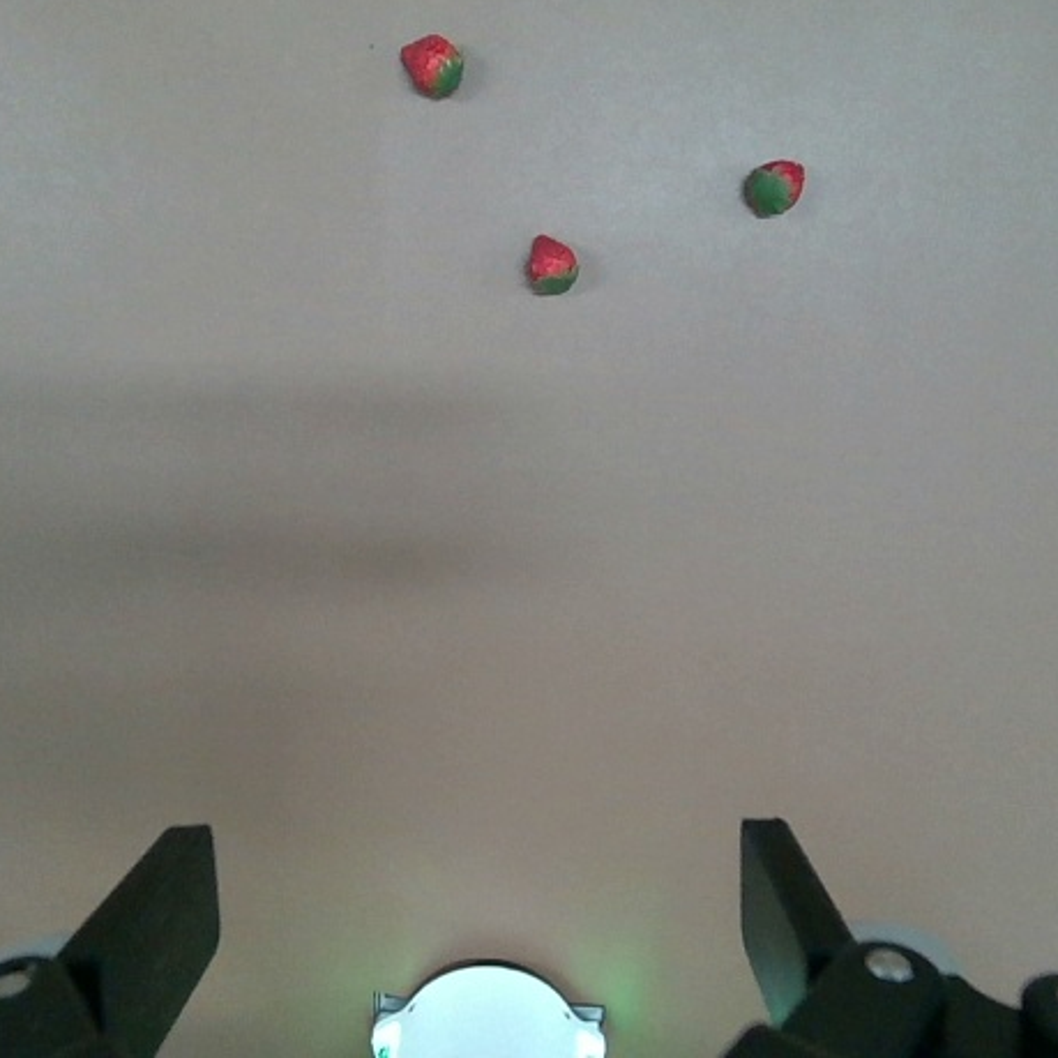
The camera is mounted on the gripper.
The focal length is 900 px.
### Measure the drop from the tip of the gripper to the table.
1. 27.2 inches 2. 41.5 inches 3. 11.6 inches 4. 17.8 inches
4

